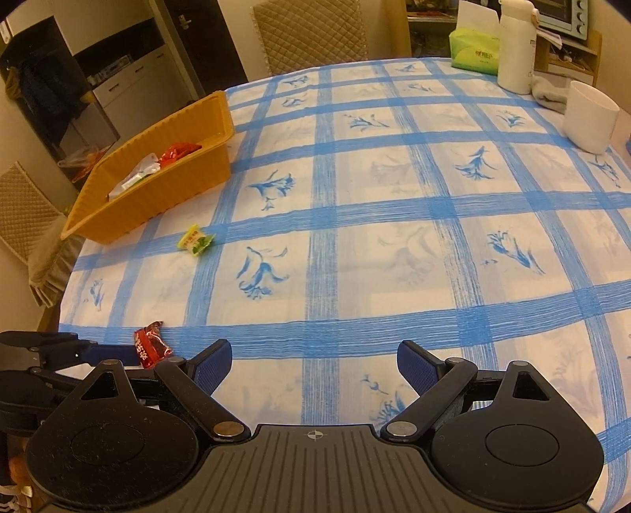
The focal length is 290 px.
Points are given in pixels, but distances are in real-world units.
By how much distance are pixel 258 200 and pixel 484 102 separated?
38.1 centimetres

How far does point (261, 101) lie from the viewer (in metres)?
0.487

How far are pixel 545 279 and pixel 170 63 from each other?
333.8cm

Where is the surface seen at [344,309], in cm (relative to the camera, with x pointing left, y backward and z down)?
(-2.1, -21.6, 2.7)

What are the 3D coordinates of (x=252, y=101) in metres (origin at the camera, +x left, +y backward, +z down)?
(0.123, -0.499, -0.336)

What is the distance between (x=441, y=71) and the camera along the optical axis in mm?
439

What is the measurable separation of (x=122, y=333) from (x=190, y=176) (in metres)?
0.192

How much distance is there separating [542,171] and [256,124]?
1.359 feet

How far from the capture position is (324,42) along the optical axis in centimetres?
92.2

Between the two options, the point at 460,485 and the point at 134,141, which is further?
the point at 134,141

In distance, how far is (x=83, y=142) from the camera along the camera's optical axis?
1.637 metres

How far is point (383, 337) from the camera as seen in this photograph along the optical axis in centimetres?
19.7

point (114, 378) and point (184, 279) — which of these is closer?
point (114, 378)

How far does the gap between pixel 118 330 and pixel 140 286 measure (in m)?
0.054

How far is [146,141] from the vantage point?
0.407 meters

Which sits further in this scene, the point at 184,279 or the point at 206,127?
the point at 206,127

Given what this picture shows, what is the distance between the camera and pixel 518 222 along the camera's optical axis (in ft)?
0.723

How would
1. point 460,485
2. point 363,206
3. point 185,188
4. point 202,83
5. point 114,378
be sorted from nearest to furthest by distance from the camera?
1. point 460,485
2. point 114,378
3. point 363,206
4. point 185,188
5. point 202,83

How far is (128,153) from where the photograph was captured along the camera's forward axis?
1.335 ft

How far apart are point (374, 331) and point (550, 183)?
259 millimetres

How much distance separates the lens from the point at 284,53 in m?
0.962

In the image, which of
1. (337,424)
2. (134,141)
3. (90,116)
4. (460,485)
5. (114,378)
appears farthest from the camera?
(90,116)

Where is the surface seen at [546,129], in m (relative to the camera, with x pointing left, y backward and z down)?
(-0.334, -0.289, -0.208)
